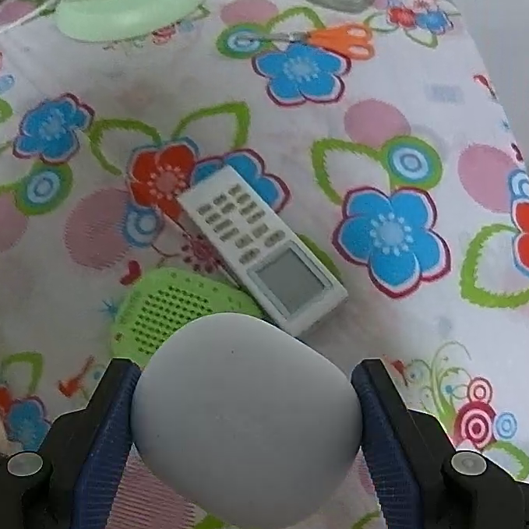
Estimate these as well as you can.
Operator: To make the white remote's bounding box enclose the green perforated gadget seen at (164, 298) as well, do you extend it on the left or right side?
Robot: left
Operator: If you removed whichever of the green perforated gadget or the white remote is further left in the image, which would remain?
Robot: the white remote
